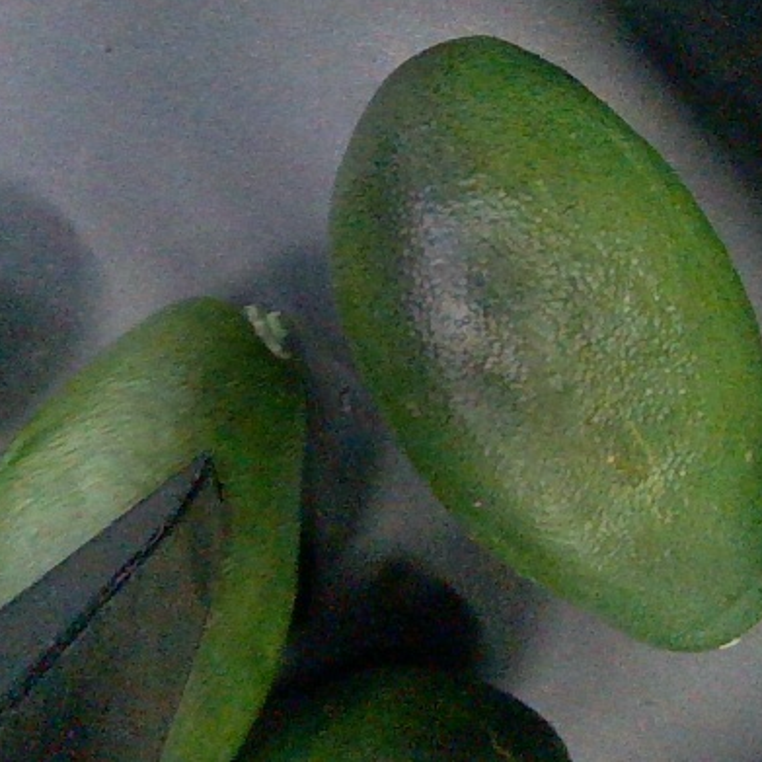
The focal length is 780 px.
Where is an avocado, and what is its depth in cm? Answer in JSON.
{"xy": [548, 314], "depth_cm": 8.7}
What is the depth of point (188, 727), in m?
0.102
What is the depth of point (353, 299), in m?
0.099
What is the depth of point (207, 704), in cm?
10.4
